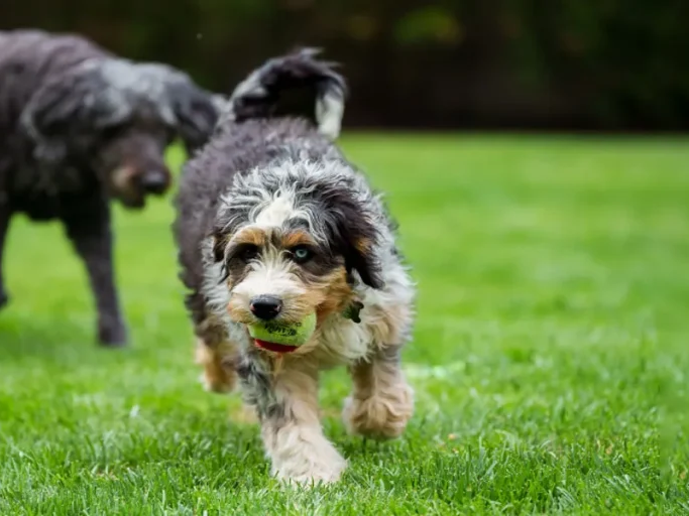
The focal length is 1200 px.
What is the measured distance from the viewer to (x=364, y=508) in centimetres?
404

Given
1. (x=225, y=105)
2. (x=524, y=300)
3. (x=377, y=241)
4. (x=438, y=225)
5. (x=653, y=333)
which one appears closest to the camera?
(x=377, y=241)

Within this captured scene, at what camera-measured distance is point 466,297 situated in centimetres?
1078

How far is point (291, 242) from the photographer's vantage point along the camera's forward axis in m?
4.44

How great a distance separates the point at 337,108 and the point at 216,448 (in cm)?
183

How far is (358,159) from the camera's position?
2442cm

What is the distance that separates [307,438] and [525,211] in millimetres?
13080

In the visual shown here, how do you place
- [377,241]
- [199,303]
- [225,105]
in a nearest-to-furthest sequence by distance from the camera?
[377,241], [199,303], [225,105]

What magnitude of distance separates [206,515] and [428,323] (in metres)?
5.31

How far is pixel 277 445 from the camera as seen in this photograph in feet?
15.7

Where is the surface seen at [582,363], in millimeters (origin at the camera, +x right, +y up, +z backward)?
(1378, -610, -6907)

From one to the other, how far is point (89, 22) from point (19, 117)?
31206mm

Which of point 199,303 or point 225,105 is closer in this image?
point 199,303

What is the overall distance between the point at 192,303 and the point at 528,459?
7.08 feet

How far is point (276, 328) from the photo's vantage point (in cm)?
444

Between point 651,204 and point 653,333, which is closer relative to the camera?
point 653,333

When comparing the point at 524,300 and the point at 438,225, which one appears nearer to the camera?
the point at 524,300

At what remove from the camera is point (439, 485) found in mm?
4329

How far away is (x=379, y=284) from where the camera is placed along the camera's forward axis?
15.6 ft

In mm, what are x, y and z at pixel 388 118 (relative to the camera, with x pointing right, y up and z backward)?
(1445, 4548, -38896)

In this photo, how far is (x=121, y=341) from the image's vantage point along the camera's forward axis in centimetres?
824

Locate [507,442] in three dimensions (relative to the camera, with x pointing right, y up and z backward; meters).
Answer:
(0.67, -0.76, -4.90)

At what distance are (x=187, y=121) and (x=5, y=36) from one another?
165 centimetres
